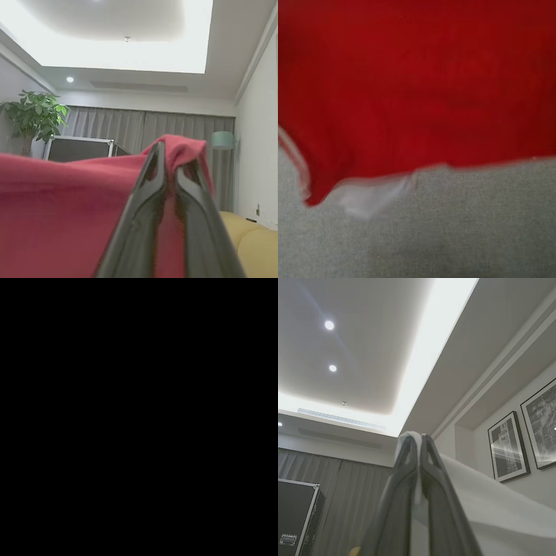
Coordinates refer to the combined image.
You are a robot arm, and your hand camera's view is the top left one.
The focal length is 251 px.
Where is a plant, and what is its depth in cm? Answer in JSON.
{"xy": [33, 116], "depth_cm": 311.4}
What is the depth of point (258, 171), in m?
2.25
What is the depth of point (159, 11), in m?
2.42
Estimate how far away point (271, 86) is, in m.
2.07
